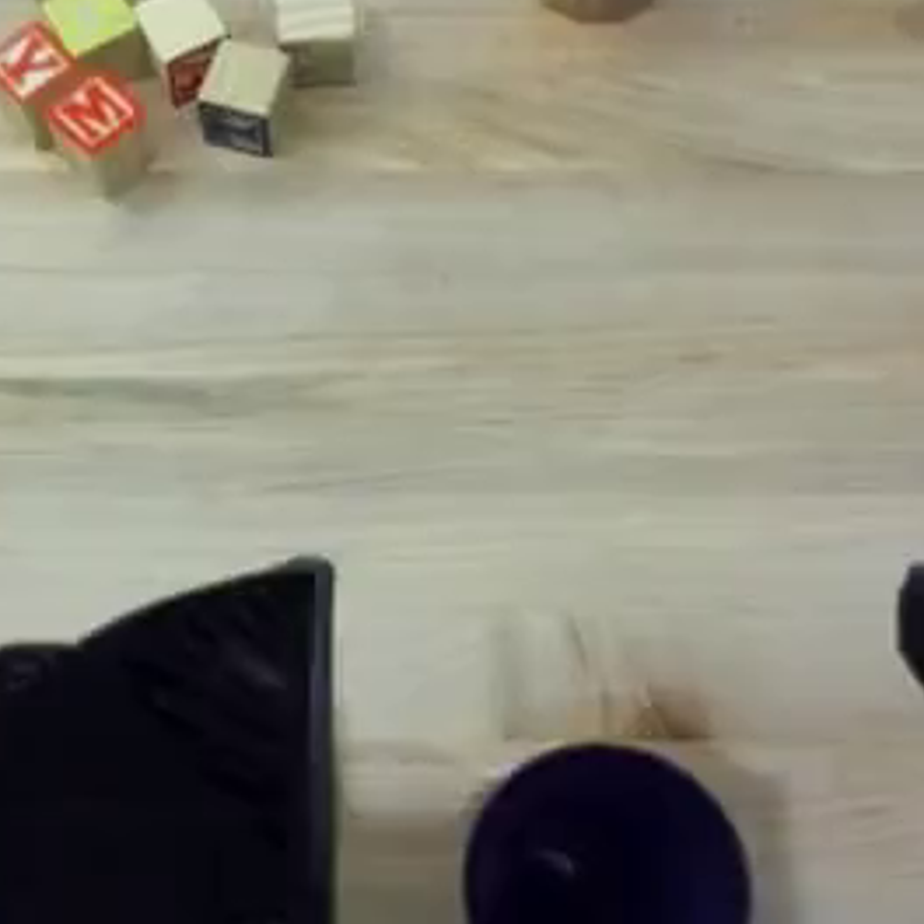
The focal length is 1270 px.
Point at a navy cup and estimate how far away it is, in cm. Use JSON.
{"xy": [610, 855], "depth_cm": 37.4}
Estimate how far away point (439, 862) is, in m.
0.432
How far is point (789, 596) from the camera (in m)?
0.458
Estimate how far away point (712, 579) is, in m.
0.461
